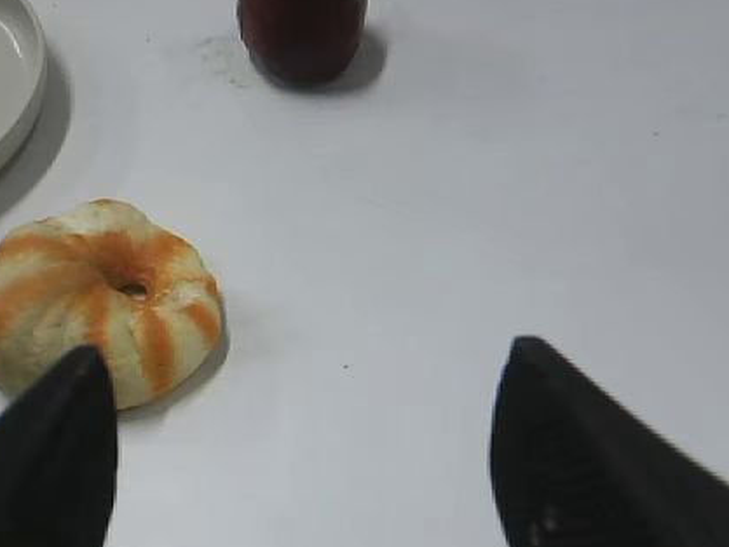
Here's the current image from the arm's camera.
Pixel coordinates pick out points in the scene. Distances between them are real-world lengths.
Euclidean the spot at pixel x=478, y=429–the spot at pixel x=679, y=373	87 mm
Euclidean the spot at pixel x=115, y=129–the spot at pixel x=393, y=249	164 mm
Euclidean the spot at pixel x=112, y=75–the spot at pixel x=480, y=432	282 mm
sensor-to-spot at pixel x=115, y=129 distance	441 mm
depth to the spot at pixel x=393, y=249	398 mm
